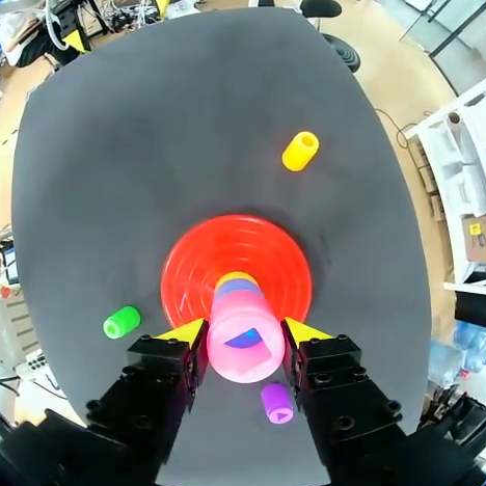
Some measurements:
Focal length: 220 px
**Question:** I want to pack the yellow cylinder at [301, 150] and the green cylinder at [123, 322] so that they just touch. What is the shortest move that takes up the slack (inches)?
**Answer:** 9.9

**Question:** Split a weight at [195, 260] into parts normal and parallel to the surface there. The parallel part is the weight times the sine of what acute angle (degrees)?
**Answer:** 3

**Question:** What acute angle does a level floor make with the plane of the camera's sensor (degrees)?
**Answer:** 3

